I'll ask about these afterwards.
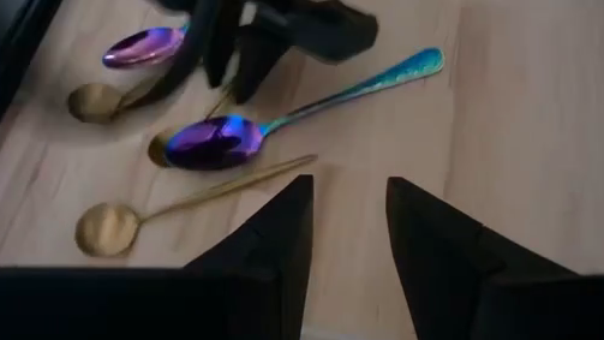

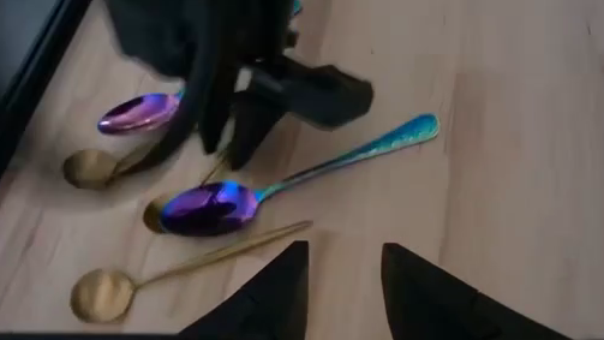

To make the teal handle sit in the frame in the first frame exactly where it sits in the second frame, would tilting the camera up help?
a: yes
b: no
a

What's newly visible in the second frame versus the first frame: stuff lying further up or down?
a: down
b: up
b

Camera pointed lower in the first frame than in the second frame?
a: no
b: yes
b

